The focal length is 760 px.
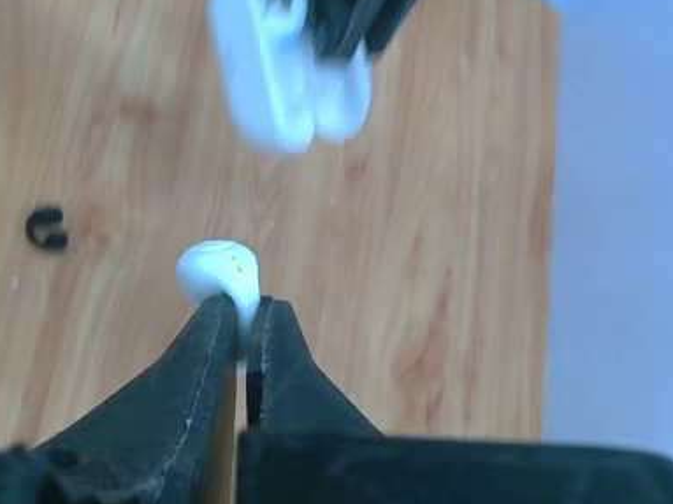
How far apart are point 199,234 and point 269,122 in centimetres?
25.6

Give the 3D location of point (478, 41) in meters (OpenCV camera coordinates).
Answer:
(0.133, -0.201, 0.726)

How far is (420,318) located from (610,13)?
39.7cm

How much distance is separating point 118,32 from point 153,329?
0.195 m

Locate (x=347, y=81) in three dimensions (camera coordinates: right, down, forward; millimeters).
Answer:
(3, -57, 253)

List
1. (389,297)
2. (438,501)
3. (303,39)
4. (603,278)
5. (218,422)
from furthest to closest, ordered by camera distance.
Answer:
(603,278)
(389,297)
(303,39)
(218,422)
(438,501)

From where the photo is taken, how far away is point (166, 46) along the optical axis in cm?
49.9

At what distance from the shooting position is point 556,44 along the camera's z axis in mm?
812

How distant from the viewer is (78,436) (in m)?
0.082

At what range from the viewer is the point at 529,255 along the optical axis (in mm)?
712

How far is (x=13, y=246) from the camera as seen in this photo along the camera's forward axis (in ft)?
1.345

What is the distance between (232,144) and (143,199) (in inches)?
3.28

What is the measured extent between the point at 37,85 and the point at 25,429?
0.201 m

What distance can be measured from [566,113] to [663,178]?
5.49 inches

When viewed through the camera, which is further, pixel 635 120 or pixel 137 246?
pixel 635 120

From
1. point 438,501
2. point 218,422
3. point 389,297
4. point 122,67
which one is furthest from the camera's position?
point 389,297

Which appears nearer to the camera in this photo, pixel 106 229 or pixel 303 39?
pixel 303 39

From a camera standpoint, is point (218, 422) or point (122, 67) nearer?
point (218, 422)

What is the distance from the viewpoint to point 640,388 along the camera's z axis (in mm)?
624

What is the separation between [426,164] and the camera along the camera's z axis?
2.114 feet

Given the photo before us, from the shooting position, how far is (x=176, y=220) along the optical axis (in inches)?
18.92

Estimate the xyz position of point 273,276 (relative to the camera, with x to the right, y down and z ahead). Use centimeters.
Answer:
(-4.5, 1.7, 52.2)

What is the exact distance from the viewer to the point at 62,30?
1.485 feet
